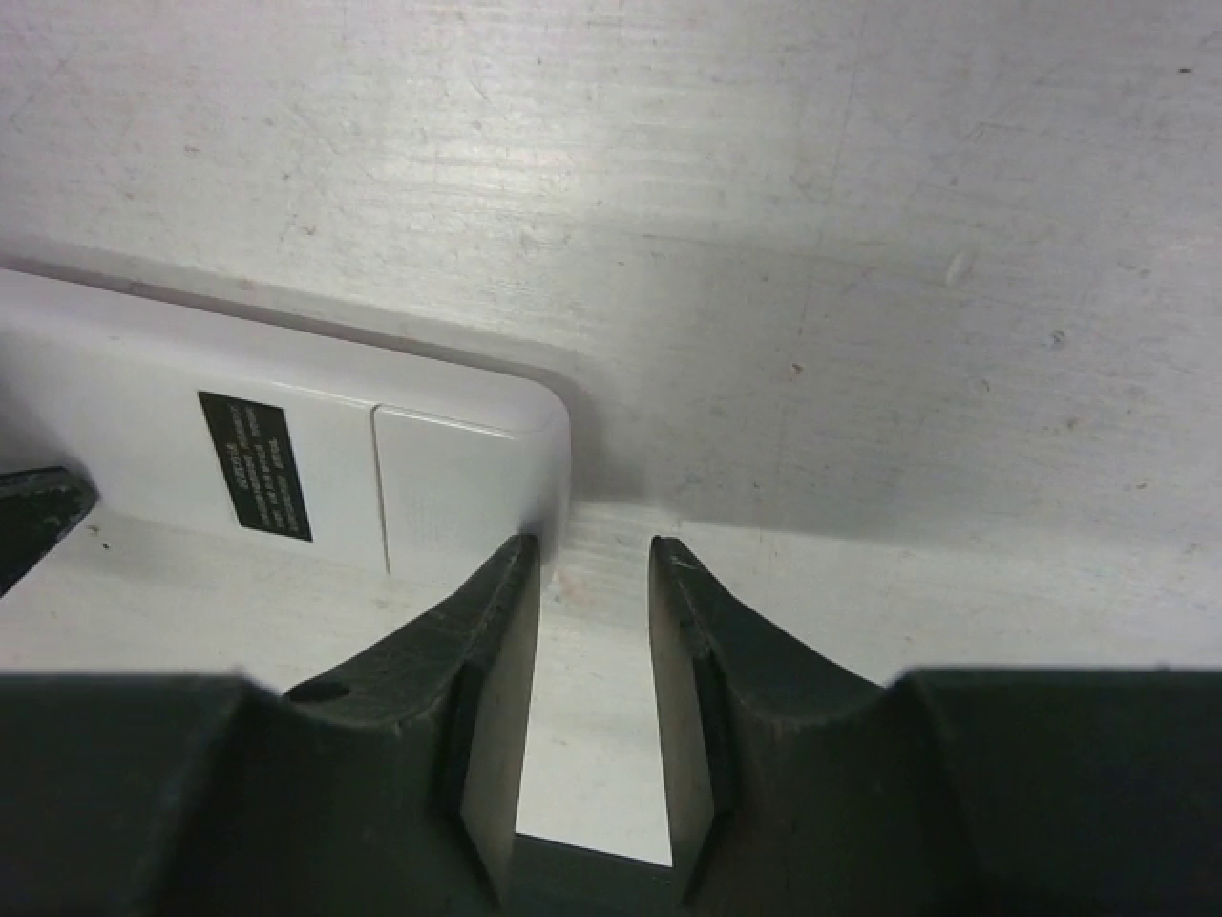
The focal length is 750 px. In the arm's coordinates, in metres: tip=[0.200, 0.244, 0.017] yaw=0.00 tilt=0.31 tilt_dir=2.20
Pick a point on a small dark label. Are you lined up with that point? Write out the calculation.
Small dark label: pixel (249, 430)
Spot straight below the gripper: (606, 502)
Offset right in the picture ≈ -0.066 m
Offset up in the picture ≈ 0.022 m
Picture right, in the arm's axes = (cos(yaw), sin(yaw)) = (cos(0.00), sin(0.00)) = (1.000, 0.000)
Picture up, in the arm's axes = (-sin(yaw), cos(yaw)) = (0.000, 1.000)
Move = offset right · picture right + offset up · picture up = -0.066 · (1.000, 0.000) + 0.022 · (0.000, 1.000) = (-0.066, 0.022) m
New position = tip + move = (0.200, 0.244) + (-0.066, 0.022) = (0.134, 0.266) m
Length of the move = √((-0.066)² + 0.022²) = 0.070 m
Lined up (within 0.02 m)? 0.070 ≥ 0.02, so no
